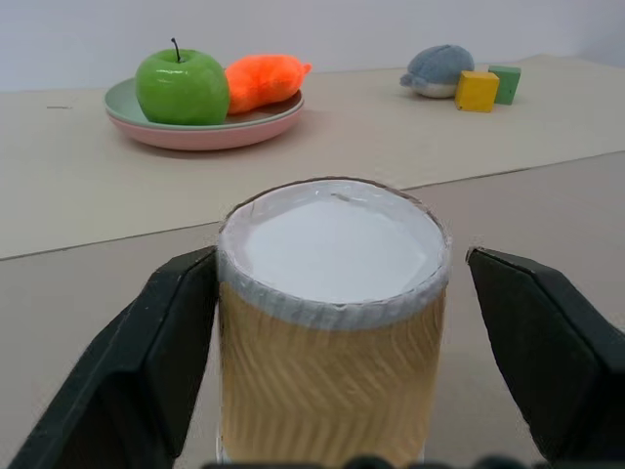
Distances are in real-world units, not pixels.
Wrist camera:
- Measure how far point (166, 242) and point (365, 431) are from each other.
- around 17.6 cm
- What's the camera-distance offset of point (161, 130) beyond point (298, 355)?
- around 25.3 cm
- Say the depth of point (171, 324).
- around 6.5 cm
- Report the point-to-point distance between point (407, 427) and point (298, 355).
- around 3.5 cm
